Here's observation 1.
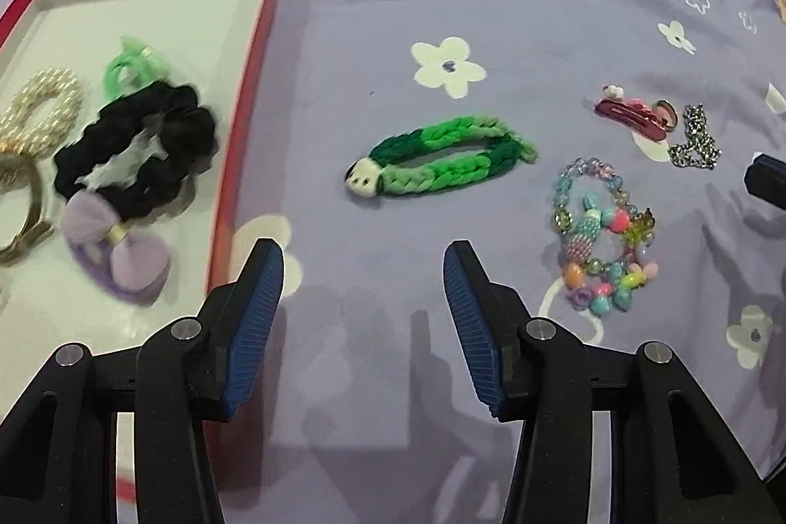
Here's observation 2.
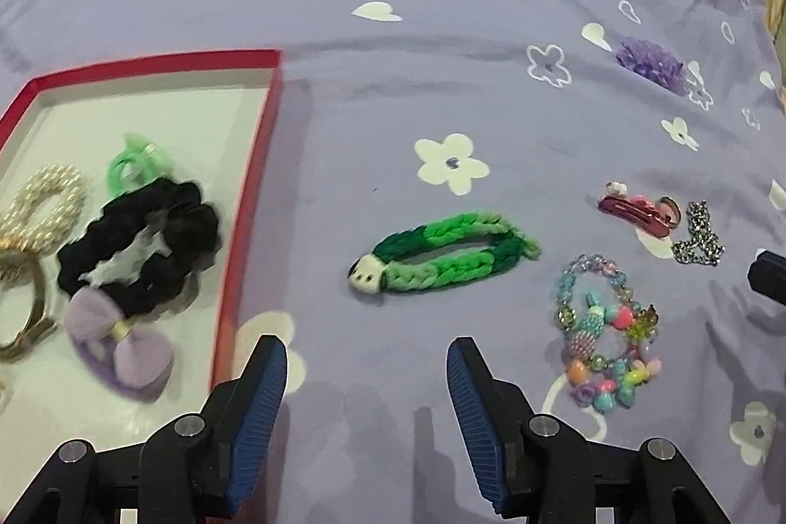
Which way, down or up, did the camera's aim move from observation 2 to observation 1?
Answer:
Down
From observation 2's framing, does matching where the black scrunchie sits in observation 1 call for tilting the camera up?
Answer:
No
